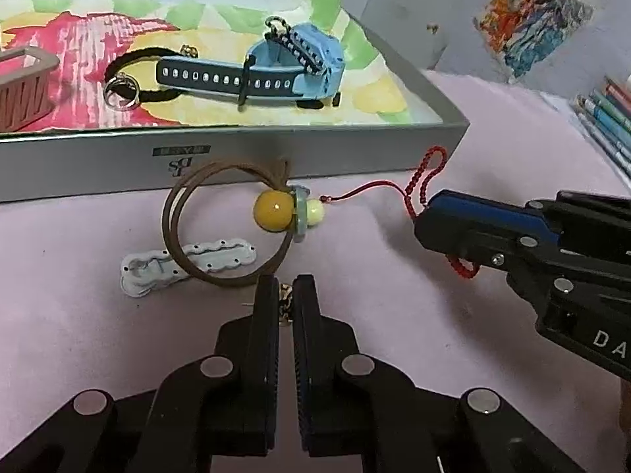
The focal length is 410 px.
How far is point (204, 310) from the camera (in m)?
0.14
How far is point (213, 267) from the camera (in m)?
0.15
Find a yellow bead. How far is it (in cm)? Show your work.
Pixel: (273, 208)
Endpoints: (270, 230), (276, 191)
Span in the image = sqrt((276 - 270)^2 + (230 - 191)^2) = 39 px
Real span: about 1.7 cm
Depth = focal length * real span / span in the image = 410 * 1.7 / 39 = 17.9 cm
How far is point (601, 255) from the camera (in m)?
0.14
